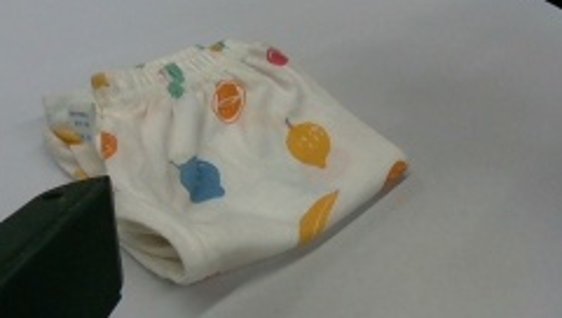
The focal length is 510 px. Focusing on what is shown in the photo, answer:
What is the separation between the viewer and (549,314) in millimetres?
247

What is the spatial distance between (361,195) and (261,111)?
78 mm

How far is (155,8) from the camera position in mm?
380

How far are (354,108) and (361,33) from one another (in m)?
0.10

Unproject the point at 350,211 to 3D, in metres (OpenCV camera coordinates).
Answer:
(0.036, 0.027, 0.263)

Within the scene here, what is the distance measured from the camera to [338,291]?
0.24 metres

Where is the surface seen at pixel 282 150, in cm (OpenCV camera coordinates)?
(0.1, -0.5, 28.4)

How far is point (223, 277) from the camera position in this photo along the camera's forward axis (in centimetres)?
23.4

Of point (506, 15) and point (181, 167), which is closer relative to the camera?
point (181, 167)

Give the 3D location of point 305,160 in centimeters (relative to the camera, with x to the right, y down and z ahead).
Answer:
(1.4, 0.1, 28.3)

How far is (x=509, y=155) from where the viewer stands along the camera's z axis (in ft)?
1.08

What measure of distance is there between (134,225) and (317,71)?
18.9 cm

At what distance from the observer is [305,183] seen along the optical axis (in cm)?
27.0

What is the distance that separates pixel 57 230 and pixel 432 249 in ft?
0.74

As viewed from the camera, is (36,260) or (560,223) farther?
(560,223)

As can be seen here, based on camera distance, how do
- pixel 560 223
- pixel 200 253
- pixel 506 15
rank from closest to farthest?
pixel 200 253 < pixel 560 223 < pixel 506 15

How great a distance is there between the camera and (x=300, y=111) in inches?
12.05

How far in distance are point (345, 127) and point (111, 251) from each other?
23.2 centimetres

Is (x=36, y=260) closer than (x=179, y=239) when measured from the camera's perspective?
Yes

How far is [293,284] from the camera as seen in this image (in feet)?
0.78

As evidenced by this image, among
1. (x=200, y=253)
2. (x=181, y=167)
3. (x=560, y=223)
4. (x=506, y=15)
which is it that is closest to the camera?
(x=200, y=253)

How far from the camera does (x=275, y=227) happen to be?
0.24 meters
